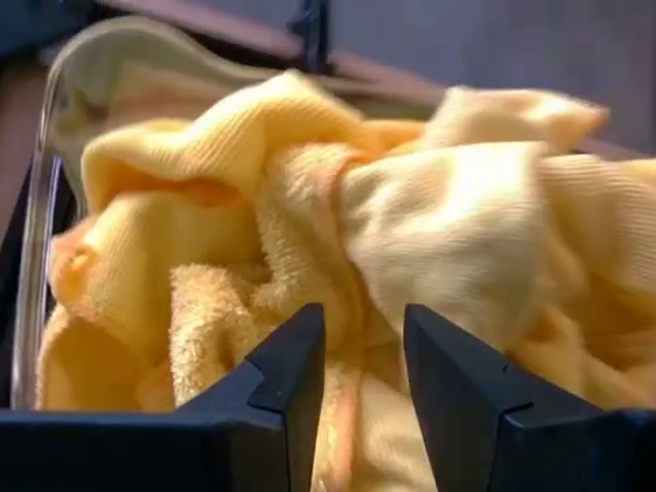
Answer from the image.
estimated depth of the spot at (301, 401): 7.1 cm.
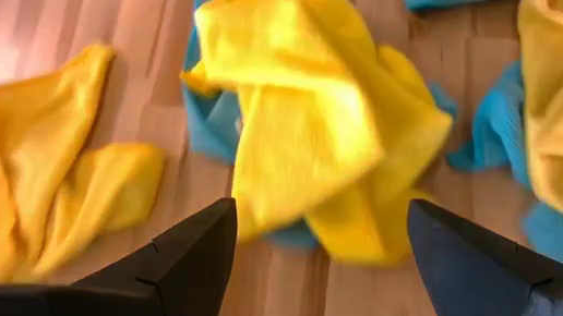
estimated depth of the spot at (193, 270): 7.3 cm.
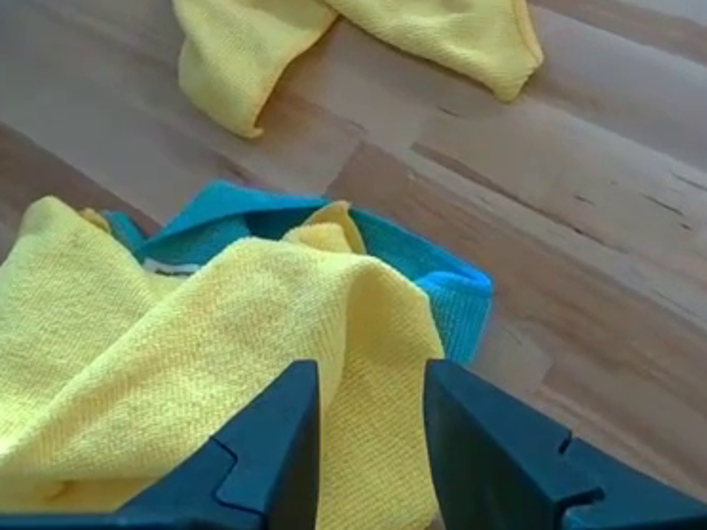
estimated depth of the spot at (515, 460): 6.9 cm.
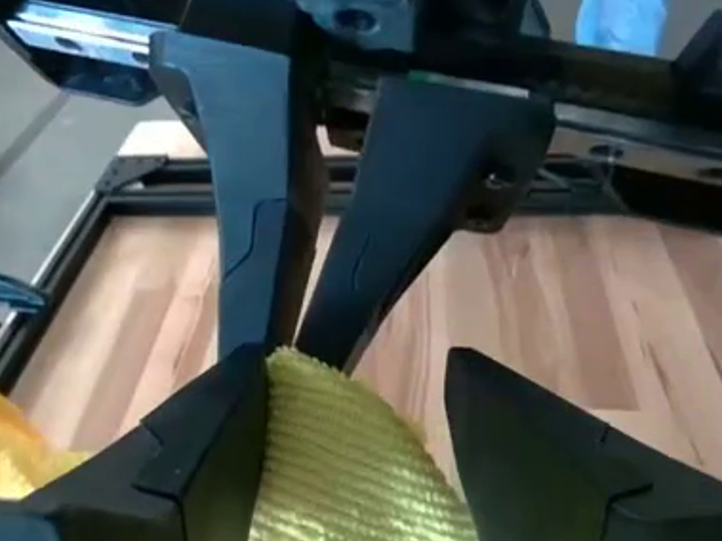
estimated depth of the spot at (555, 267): 51.2 cm.
